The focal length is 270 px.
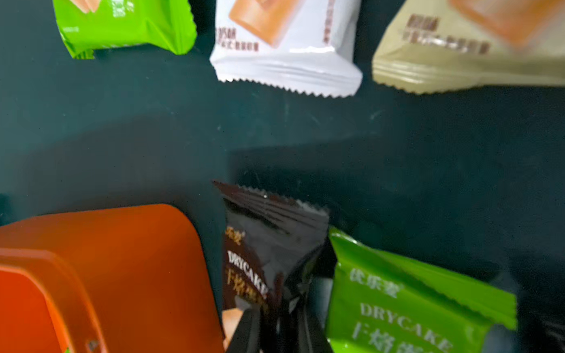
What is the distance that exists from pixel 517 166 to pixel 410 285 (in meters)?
0.043

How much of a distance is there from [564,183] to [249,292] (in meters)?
0.094

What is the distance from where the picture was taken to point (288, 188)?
109 millimetres

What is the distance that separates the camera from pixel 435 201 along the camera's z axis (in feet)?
0.295

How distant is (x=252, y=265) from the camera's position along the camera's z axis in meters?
0.089

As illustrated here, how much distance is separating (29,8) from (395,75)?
0.221 metres

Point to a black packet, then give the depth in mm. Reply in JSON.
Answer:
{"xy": [269, 268], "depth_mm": 84}

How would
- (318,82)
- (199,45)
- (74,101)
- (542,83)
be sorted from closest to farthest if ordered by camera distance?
(542,83)
(318,82)
(199,45)
(74,101)

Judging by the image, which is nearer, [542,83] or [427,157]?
[542,83]

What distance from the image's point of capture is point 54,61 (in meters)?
0.161

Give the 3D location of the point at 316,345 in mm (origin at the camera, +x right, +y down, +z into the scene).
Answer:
(8, 37, 65)

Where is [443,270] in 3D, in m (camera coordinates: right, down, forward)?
(0.048, 0.026, 0.084)

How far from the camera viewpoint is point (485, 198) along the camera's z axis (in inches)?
3.34

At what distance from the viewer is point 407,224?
94 millimetres

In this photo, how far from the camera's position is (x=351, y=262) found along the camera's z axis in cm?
8.8

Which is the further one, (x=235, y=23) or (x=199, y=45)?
(x=199, y=45)

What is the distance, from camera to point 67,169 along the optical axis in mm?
174

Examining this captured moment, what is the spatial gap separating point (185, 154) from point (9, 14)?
0.558ft
